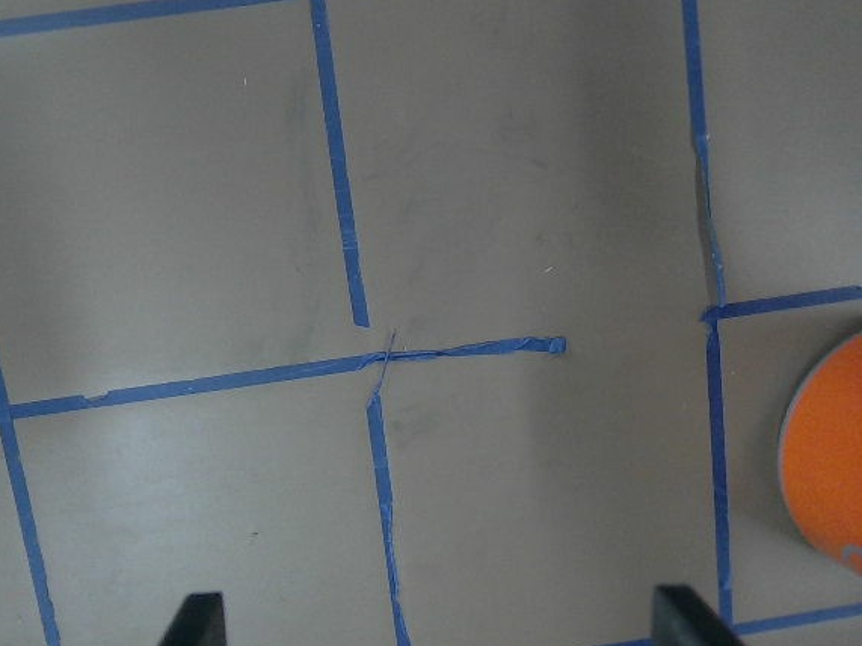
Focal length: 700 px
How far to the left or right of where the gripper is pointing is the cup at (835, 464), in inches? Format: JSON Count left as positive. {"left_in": -10.4}
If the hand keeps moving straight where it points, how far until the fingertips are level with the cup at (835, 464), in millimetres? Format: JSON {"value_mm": 269}
